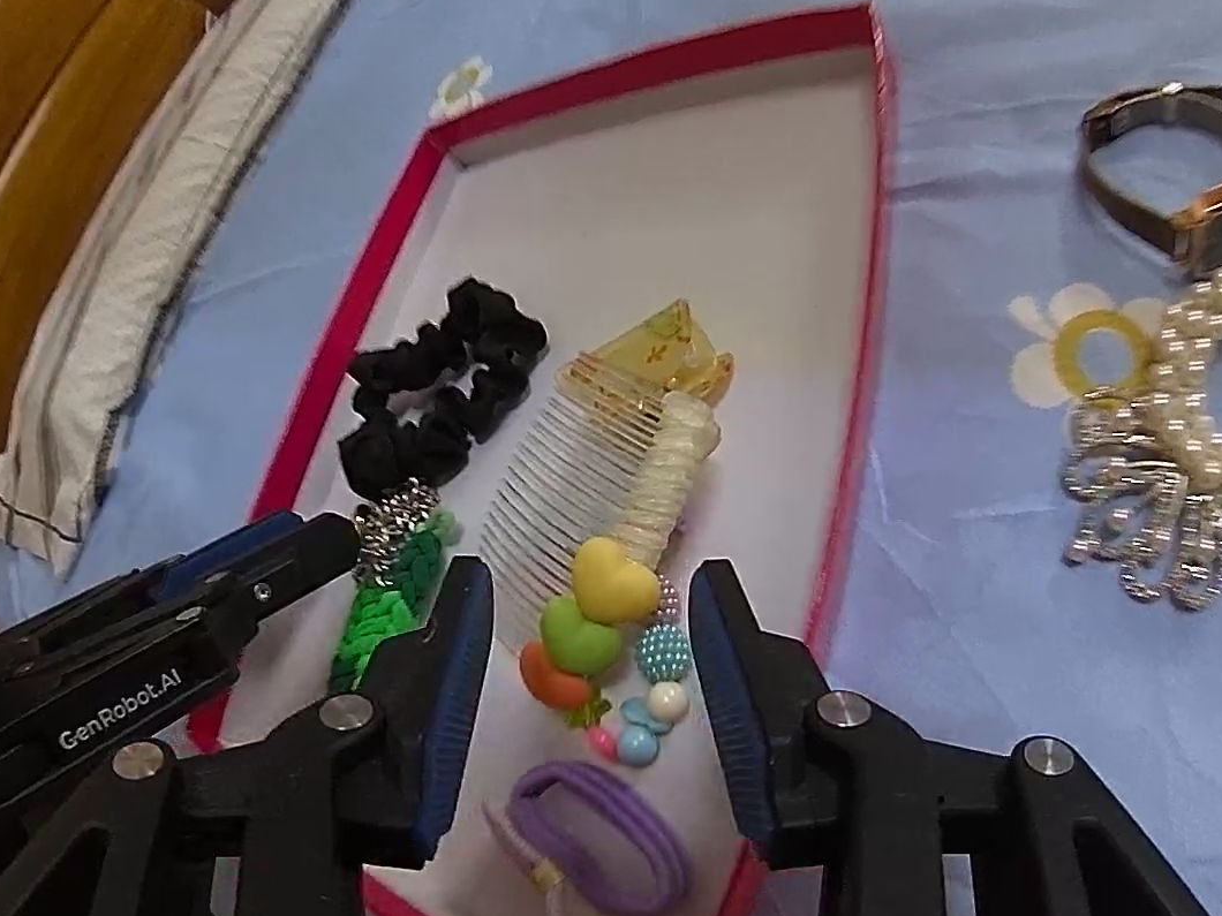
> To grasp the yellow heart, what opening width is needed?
0.019 metres or so.
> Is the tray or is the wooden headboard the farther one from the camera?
It would be the wooden headboard.
